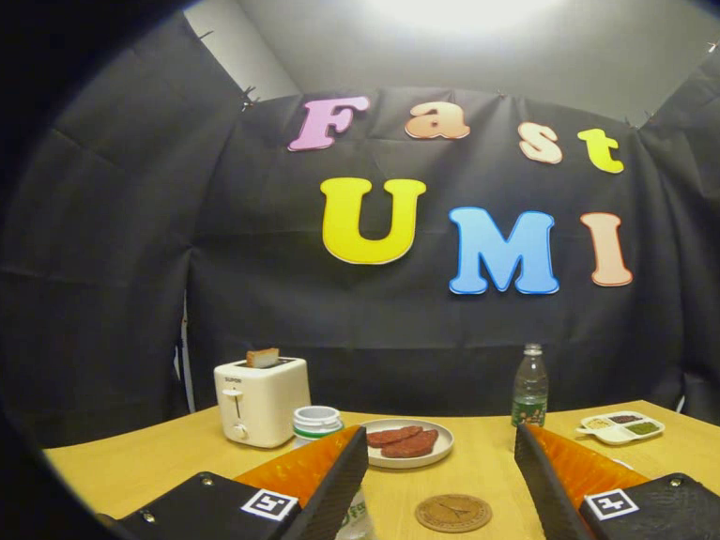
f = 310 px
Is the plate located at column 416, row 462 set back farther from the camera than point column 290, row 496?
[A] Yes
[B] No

[A]

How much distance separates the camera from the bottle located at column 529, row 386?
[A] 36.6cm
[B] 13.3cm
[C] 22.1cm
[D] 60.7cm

[A]

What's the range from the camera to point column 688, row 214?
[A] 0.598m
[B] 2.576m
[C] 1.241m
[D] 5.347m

[A]

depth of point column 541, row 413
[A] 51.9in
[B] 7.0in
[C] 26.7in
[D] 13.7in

[D]

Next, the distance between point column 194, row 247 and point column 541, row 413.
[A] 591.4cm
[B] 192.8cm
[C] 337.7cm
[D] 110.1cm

[D]

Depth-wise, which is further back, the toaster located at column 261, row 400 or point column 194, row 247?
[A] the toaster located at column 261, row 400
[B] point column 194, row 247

[B]

